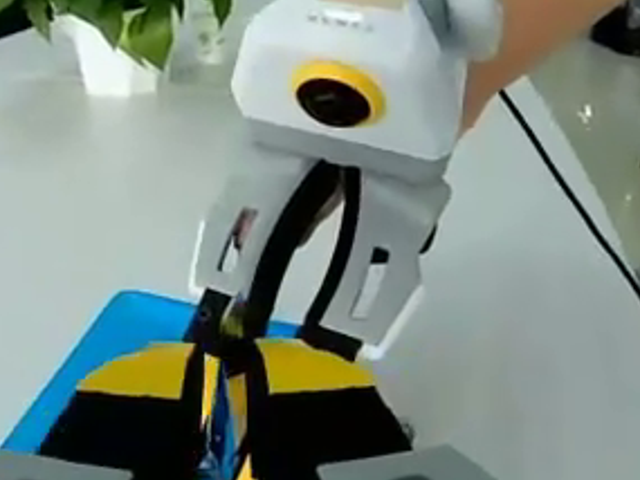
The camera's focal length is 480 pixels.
Of point column 129, row 102 and point column 398, row 173, the more distant from the viewpoint is point column 129, row 102.
The camera's distance to point column 382, row 328 comes out to 6.2 in.
Point column 236, row 12 has a depth from the camera of 43.2 in.
Point column 346, row 169 is at a depth of 6.9 in.
